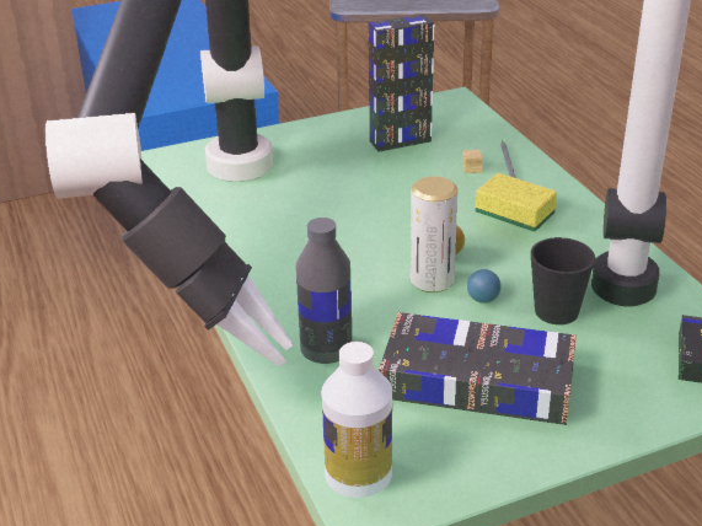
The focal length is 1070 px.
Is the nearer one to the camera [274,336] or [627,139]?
[274,336]

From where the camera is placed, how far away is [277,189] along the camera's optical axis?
1482 mm

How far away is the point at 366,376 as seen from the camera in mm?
955

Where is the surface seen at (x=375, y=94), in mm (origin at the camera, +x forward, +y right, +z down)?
(1521, 35, -240)

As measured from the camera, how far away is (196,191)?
148.3 centimetres

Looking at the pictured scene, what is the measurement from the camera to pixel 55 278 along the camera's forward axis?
8.441 ft

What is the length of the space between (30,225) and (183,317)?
59.7 centimetres

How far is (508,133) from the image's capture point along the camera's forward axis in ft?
5.28

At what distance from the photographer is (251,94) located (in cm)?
144.1

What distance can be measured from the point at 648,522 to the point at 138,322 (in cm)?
117.6

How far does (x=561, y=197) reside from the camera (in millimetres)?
1452

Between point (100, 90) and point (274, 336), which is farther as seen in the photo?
point (274, 336)

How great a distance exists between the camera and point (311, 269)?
111.1 cm

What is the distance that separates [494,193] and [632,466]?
1.508 ft

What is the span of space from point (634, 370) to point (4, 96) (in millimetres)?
2024

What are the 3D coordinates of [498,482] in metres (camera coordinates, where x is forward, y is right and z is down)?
(1.023, 0.140, 0.209)

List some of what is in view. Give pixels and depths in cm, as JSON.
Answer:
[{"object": "cup", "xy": [560, 288], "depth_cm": 118.2}, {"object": "sponge", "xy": [515, 202], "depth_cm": 137.9}, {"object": "bottle", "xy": [323, 294], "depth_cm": 112.0}, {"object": "block", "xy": [472, 161], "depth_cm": 149.9}]

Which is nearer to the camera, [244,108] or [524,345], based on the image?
[524,345]
